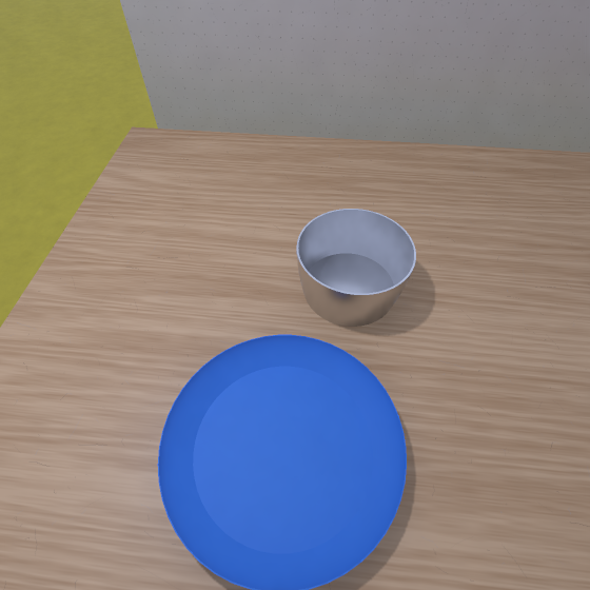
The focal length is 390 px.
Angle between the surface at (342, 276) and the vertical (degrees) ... 90°
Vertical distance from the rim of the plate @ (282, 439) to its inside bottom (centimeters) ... 2.6 cm
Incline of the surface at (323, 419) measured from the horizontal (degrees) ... 0°
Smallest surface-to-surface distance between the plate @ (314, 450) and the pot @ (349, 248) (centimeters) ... 4.1 cm
